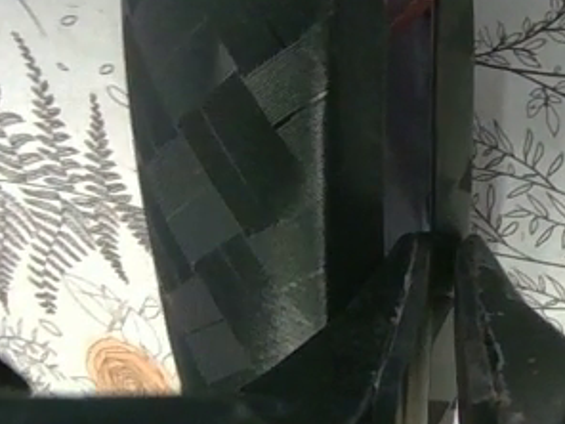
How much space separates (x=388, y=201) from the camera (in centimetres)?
13.8

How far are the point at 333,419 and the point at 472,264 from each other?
5.5 centimetres

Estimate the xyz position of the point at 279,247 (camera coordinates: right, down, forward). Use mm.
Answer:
(0, 5, 127)

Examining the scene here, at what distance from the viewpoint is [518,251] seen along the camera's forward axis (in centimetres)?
17.7

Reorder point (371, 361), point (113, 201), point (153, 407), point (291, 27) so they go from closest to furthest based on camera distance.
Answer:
1. point (153, 407)
2. point (371, 361)
3. point (291, 27)
4. point (113, 201)

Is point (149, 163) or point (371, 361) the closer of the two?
point (371, 361)

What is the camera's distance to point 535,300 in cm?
17.7

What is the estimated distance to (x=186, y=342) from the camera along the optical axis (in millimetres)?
154

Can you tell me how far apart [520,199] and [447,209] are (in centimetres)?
3.5

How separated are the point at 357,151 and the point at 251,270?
27 mm

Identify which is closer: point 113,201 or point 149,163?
point 149,163

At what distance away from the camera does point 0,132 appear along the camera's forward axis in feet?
0.86

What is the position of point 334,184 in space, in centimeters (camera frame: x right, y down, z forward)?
(0.8, -0.4, 11.9)

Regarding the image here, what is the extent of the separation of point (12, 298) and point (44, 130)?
78mm

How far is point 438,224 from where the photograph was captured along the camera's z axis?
142 millimetres

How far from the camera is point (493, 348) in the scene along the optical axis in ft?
0.29

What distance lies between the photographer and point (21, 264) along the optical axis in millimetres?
290

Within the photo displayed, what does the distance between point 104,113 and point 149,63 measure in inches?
3.90

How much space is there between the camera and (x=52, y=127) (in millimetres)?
247

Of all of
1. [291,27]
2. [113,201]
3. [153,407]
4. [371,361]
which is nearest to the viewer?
[153,407]

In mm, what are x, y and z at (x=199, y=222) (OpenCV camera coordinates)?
(-13, 1, 138)

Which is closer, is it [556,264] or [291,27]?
[291,27]
